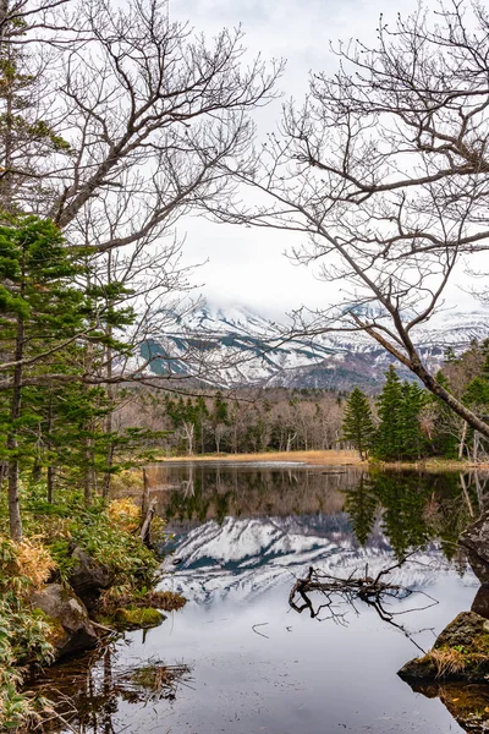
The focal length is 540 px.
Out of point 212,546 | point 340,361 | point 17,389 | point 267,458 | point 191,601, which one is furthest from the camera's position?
point 267,458

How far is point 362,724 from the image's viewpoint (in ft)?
20.1

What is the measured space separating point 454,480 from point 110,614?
29.3m

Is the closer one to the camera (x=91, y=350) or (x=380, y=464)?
(x=91, y=350)

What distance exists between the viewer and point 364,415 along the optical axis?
50.6 metres

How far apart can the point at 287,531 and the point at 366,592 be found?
9596 mm

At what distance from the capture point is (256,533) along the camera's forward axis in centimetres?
2012

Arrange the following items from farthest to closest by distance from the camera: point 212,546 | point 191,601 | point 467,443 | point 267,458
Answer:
point 267,458 > point 467,443 > point 212,546 > point 191,601

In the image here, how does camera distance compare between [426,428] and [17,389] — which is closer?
[17,389]

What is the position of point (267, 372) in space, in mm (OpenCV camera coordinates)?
(290, 71, 6938)

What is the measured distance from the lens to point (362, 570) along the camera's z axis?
13.4 meters

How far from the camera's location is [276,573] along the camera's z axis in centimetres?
1400

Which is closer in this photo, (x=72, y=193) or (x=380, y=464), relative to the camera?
(x=72, y=193)

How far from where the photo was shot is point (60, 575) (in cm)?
845

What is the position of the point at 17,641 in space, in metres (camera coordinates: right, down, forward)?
(-2.80, 3.39, 6.67)

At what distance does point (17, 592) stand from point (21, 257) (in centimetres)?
449

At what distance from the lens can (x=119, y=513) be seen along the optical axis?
47.5 ft

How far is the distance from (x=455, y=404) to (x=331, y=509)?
19820mm

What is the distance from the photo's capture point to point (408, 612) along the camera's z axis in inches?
402

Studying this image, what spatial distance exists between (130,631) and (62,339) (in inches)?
200

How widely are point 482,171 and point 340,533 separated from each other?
50.4 ft

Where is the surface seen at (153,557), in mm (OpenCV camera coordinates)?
(-2329, 4861, 13820)

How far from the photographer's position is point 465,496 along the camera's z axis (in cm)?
2598
